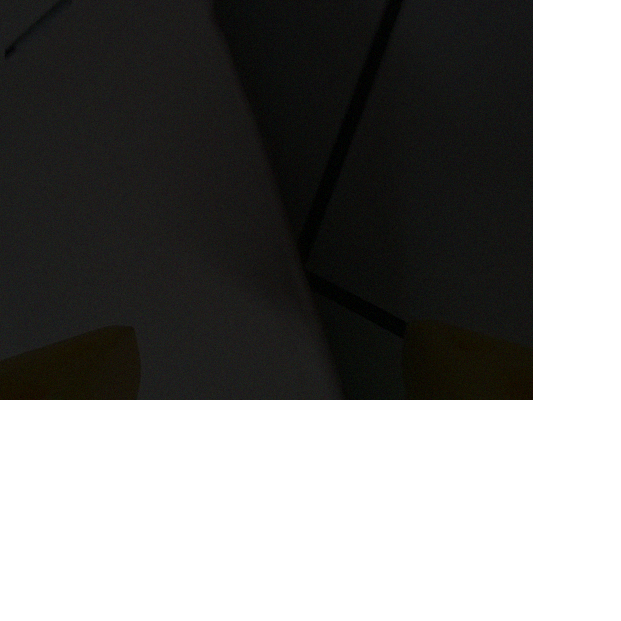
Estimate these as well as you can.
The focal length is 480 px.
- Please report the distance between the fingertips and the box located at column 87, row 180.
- 8.9cm.
